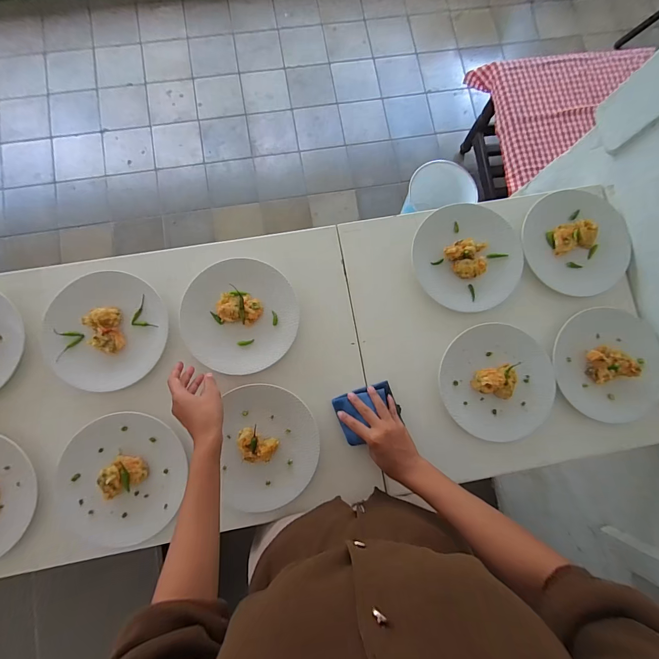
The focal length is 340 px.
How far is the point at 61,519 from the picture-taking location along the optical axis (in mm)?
554

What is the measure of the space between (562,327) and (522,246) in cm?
16.6

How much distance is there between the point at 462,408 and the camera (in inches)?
23.88

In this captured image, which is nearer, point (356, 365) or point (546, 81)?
point (356, 365)

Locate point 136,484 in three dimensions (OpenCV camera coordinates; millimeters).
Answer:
(-315, 254, 558)

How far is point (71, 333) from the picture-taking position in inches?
23.63

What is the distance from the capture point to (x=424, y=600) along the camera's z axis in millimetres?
234

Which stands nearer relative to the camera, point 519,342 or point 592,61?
point 519,342

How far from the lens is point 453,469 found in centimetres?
59.8

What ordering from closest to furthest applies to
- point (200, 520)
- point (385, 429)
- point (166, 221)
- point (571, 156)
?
point (200, 520)
point (385, 429)
point (571, 156)
point (166, 221)

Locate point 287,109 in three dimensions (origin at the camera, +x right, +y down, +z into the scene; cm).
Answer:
(-19.5, -102.1, 158.3)

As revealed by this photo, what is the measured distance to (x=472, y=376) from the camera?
2.024 feet

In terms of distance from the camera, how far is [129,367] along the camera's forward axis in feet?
1.930

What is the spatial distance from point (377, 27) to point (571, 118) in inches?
47.08

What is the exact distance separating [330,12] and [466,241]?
5.848 ft

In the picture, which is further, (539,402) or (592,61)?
(592,61)

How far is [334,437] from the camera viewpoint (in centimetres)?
58.6

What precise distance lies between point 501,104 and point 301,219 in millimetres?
841

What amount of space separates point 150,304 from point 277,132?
1288 mm

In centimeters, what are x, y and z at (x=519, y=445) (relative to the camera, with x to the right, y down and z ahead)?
(33.9, 20.7, 61.1)

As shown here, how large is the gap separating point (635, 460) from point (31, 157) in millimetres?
2384

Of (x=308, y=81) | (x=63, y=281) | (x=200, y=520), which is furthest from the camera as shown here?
(x=308, y=81)

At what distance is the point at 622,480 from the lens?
0.754m
